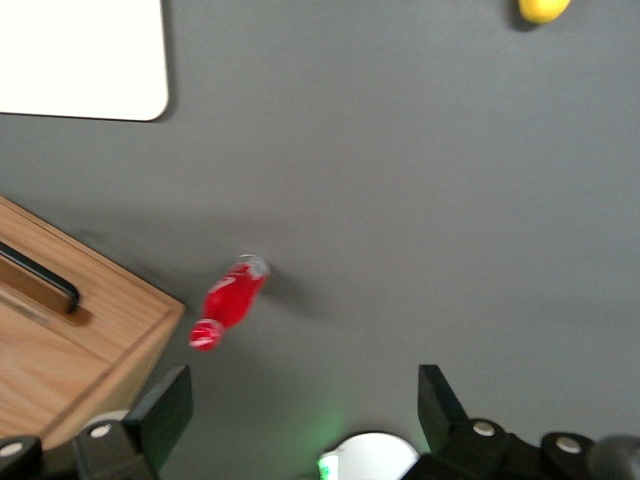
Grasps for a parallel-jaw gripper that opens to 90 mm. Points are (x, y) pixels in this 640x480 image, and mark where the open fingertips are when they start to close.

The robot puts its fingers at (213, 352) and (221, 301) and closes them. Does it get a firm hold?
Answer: Yes

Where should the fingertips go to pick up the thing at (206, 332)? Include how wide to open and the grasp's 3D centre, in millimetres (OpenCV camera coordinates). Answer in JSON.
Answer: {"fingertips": [[197, 303], [223, 349]], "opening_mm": 62, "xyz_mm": [-126, 96, 426]}

